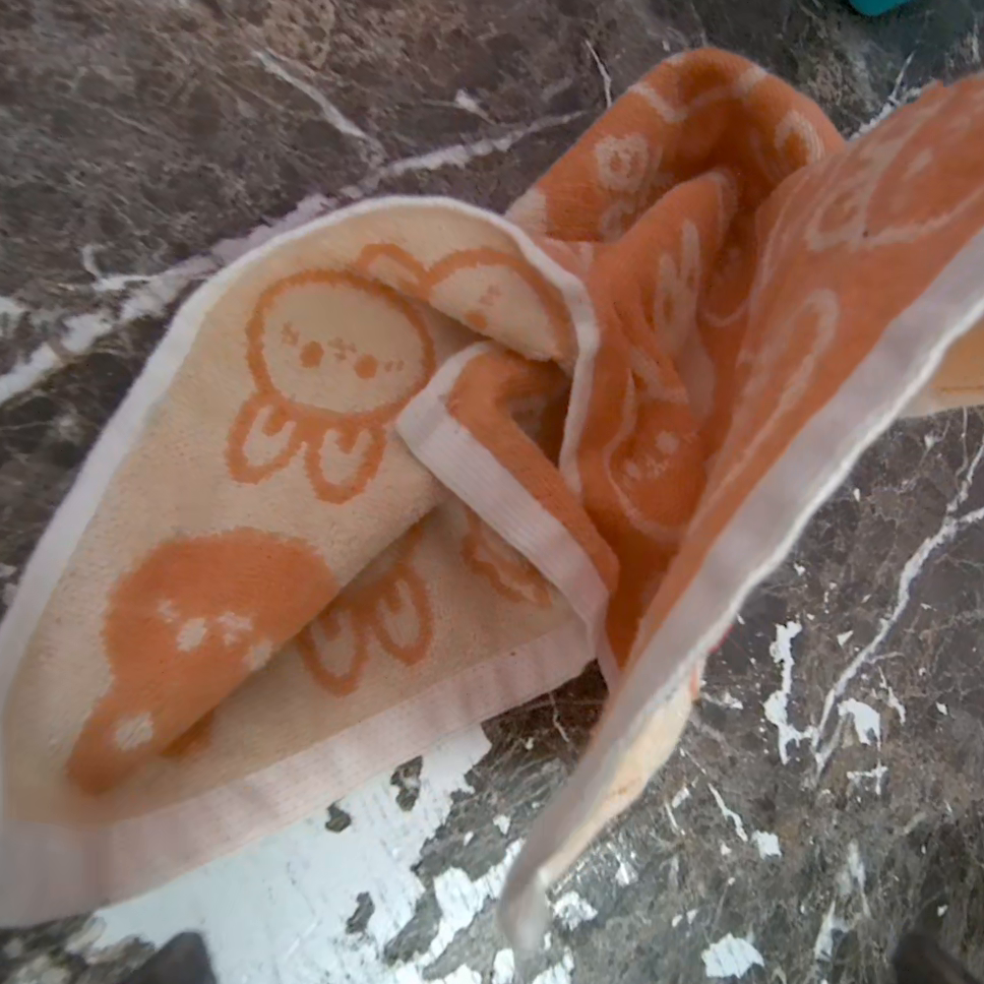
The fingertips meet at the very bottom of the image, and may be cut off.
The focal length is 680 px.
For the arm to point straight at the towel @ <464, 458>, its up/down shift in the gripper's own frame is 3cm up.
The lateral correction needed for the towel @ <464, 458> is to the left.
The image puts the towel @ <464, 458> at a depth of 18cm.
